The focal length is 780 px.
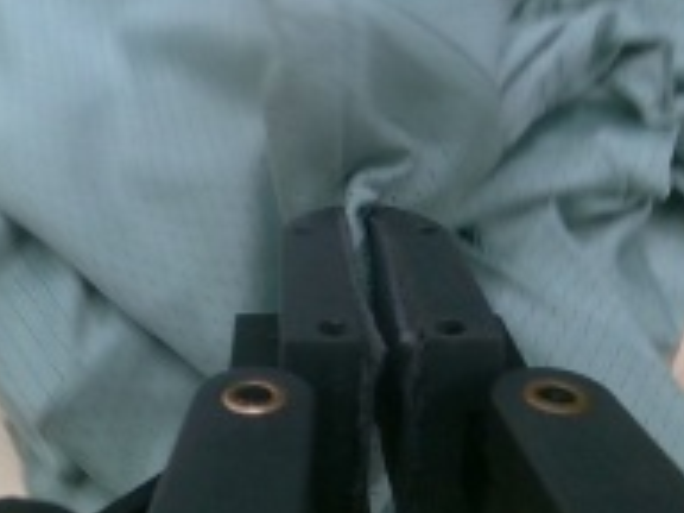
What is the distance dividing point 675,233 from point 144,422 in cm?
12.6

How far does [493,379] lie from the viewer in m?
0.078

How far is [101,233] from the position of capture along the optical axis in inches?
4.55

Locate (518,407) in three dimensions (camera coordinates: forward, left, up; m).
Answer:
(0.071, -0.016, -0.013)

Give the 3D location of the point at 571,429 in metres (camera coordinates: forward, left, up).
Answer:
(0.069, -0.019, -0.015)

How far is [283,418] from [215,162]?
0.222 ft

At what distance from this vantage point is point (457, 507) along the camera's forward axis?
80mm

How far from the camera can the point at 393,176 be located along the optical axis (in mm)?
124

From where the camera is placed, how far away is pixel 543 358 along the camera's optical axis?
12.9cm

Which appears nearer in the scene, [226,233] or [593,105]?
[226,233]

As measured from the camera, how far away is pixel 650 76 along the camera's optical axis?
0.553 feet

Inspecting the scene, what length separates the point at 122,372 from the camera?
11.1 cm

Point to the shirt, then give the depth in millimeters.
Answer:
[382,65], 118 millimeters

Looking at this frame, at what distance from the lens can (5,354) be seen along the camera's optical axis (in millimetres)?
110

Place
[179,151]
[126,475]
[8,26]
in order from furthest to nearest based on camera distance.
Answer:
1. [8,26]
2. [179,151]
3. [126,475]

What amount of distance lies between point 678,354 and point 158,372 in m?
0.108

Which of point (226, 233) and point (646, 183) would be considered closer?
point (226, 233)

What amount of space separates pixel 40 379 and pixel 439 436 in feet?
0.195
